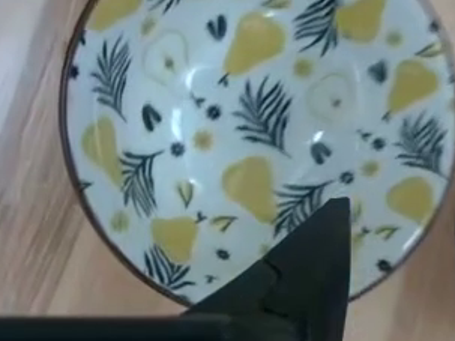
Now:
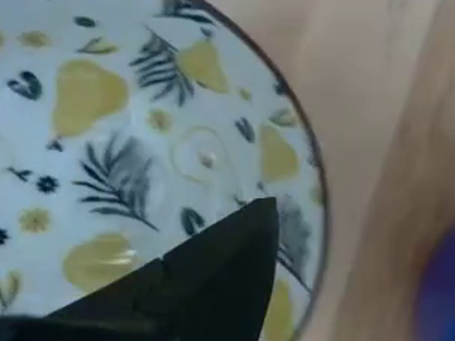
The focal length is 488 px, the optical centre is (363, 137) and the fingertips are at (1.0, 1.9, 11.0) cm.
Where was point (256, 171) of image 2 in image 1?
[383, 105]
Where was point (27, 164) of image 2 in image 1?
[203, 93]
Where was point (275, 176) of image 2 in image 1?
[407, 102]
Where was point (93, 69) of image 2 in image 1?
[265, 21]
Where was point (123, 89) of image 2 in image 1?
[282, 40]
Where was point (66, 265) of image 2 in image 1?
[223, 179]
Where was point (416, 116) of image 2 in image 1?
out of view
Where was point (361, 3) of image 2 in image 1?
[434, 1]
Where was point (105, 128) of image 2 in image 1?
[261, 71]
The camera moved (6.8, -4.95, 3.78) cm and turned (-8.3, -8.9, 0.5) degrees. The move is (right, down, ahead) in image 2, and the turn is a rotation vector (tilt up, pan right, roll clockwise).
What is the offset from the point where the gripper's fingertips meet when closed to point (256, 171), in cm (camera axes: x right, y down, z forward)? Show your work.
Same point in image 1: (383, 105)
Lens distortion: small
With the camera's turn undone = (383, 105) rotated by (8.3, 8.9, -0.5) degrees = (461, 31)
Shift in x = 461 - 256 = 205 px
Pixels from centre = 461 - 363 = 98 px
Depth = (focal length * move right - pixels from centre * move ahead) / shift = (488 * 6.8 - 98 * 3.78) / 205 = (3318.4 - 370.44) / 205 = 2947.96 / 205 = 14.4 cm
Right of the camera = (x - centre x) * depth / focal length = (256 - 363) * 14.4 / 488 = -3.2 cm
Down from the camera = (y - centre y) * depth / focal length = (171 - 137) * 14.4 / 488 = 1.0 cm
From the fingertips = (right, down, depth) - fingertips = (-3.2, 1.0, 14.4) - (1.0, 1.9, 11.0) = (-4.2, -0.9, 3.4) cm
Is that point where the fingertips would close? no
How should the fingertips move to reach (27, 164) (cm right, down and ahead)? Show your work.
Same point in image 1: (203, 93)
Lens distortion: small
With the camera's turn undone = (203, 93) rotated by (8.3, 8.9, -0.5) degrees = (280, 24)
Shift in x = 280 - 27 = 253 px
Pixels from centre = 280 - 363 = -83 px
Depth = (focal length * move right - pixels from centre * move ahead) / shift = (488 * 6.8 - (-83) * 3.78) / 253 = (3318.4 - (-313.74)) / 253 = 3632.14 / 253 = 14.4 cm
Right of the camera ≈ -10.1 cm
Down from the camera ≈ 0.8 cm
From the fingertips = (right, down, depth) - fingertips = (-10.1, 0.8, 14.4) - (1.0, 1.9, 11.0) = (-11.1, -1.1, 3.4) cm
Is that point where the fingertips would close? no
